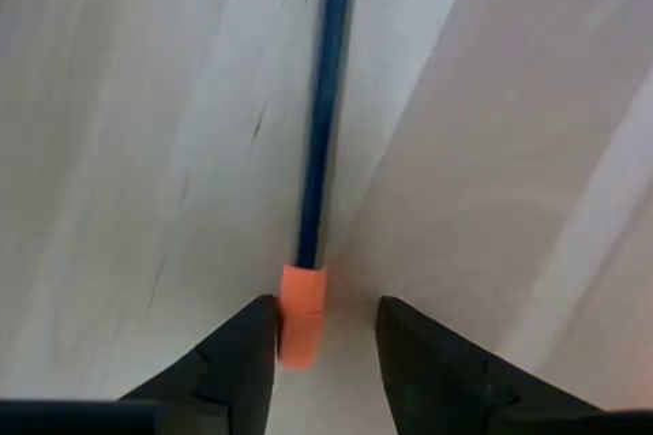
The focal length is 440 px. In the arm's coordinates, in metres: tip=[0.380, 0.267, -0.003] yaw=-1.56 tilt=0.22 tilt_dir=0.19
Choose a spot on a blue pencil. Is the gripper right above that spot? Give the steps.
Blue pencil: at (312, 225)
Going straight down, the gripper lands at: (328, 318)
Offset right in the image ≈ -0.004 m
Offset up in the image ≈ 0.024 m
Image right, in the arm's axes = (cos(yaw), sin(yaw)) = (cos(-1.56), sin(-1.56)) = (0.011, -1.000)
Image up, in the arm's axes = (-sin(yaw), cos(yaw)) = (1.000, 0.011)
Move = offset right × image right + offset up × image up = -0.004 × (0.011, -1.000) + 0.024 × (1.000, 0.011) = (0.024, 0.004) m
New position = tip + move = (0.380, 0.267) + (0.024, 0.004) = (0.404, 0.271) m
Length of the move = √(0.024² + 0.004²) = 0.024 m
Lined up (within 0.02 m)? 0.024 ≥ 0.02, so no
